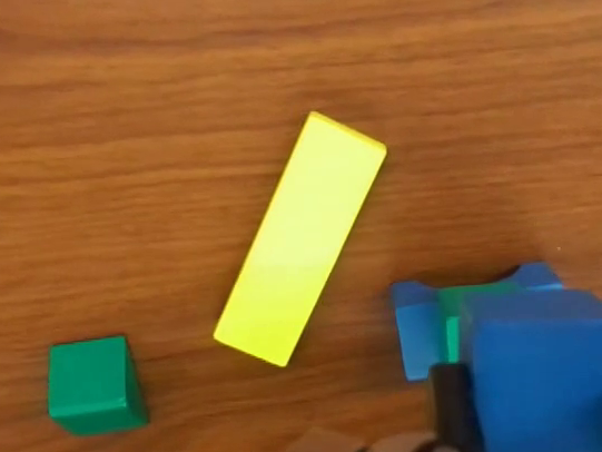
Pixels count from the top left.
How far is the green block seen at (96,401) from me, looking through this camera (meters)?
0.300 m
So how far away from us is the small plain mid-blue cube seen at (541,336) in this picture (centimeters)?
15.9 cm
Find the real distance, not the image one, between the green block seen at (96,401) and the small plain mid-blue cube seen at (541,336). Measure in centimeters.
20.1 cm
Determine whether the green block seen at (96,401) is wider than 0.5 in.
Yes
